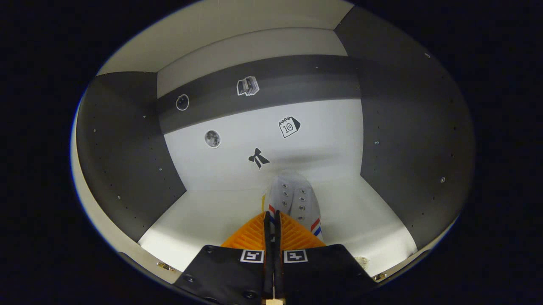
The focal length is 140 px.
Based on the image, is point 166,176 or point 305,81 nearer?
point 305,81

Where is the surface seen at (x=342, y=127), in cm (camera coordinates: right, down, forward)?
(14.4, -6.6, 24.3)

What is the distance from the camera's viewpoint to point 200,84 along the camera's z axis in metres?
0.225

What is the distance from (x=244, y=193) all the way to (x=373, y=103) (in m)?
0.347

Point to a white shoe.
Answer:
(292, 198)

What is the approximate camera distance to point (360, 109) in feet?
0.733

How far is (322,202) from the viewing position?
227mm

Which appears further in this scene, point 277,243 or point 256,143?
point 256,143

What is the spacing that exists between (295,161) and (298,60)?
0.238 m

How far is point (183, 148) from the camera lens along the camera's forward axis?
0.282 meters

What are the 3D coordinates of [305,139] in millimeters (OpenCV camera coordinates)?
(66, -36, 258)

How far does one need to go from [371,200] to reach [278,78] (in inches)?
12.50

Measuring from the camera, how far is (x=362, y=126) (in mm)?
237

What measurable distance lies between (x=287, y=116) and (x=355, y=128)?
0.148m

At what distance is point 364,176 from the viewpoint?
0.261 meters

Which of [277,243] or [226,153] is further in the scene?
[226,153]

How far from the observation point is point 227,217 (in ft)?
0.745

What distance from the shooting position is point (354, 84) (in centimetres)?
20.3
